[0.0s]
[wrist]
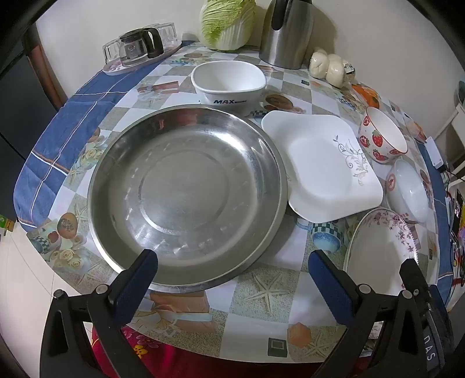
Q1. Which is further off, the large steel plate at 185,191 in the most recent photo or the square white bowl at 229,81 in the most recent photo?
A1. square white bowl

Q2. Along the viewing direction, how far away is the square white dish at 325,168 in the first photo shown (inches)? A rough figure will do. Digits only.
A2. 9

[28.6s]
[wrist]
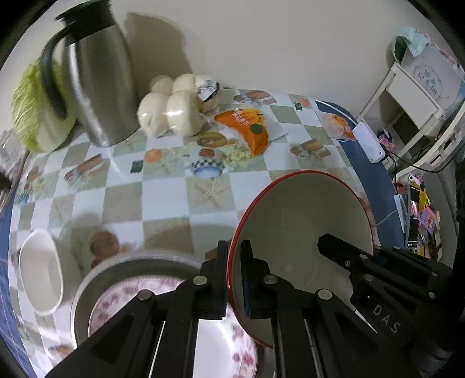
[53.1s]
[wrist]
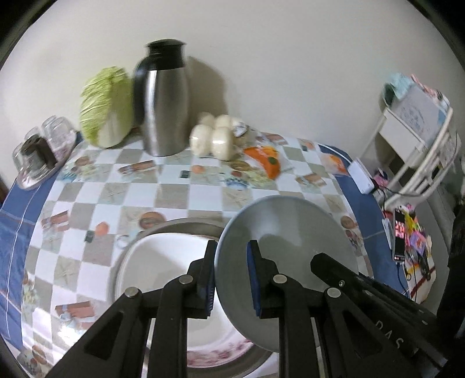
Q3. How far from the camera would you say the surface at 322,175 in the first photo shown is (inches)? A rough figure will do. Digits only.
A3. 9

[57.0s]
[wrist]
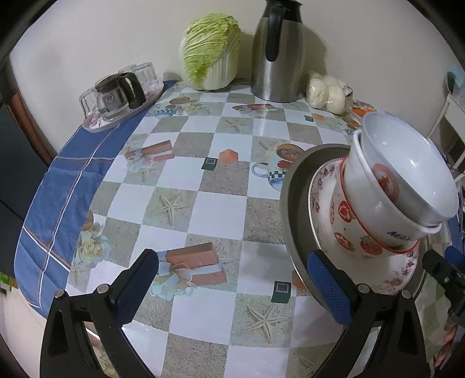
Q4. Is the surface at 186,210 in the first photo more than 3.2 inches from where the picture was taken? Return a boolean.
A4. True

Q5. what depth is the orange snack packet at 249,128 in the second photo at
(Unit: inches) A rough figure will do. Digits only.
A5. 11

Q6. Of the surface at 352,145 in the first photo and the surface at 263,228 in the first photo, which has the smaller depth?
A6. surface at 263,228 in the first photo

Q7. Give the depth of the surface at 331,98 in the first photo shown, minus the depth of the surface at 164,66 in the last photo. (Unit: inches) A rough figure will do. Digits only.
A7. -4

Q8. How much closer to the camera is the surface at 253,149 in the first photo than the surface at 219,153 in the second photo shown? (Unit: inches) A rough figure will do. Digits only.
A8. 3

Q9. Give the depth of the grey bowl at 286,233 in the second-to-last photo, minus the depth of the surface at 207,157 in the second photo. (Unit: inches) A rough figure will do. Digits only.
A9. -5

